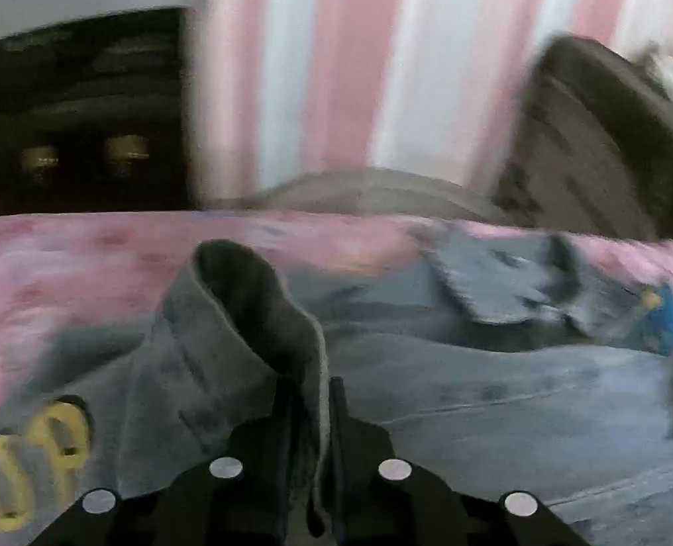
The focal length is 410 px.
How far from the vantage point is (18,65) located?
30.3 cm

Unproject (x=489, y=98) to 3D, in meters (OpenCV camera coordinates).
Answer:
(0.328, -0.370, 0.770)

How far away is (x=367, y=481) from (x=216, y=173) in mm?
824

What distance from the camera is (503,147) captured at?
0.861 m

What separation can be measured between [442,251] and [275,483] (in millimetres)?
249

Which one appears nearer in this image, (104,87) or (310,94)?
(104,87)

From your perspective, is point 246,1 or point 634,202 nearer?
point 634,202

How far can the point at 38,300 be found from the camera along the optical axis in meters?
0.246

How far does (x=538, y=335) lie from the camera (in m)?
0.271

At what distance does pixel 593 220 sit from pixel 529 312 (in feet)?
1.669

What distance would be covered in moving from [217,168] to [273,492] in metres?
0.818

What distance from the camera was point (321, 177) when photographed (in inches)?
33.03

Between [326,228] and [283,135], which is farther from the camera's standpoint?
[283,135]

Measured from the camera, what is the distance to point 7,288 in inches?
9.71

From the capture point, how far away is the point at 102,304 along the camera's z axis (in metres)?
0.256

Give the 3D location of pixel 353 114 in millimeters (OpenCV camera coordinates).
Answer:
(37, -315, 769)

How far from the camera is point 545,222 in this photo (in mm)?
776
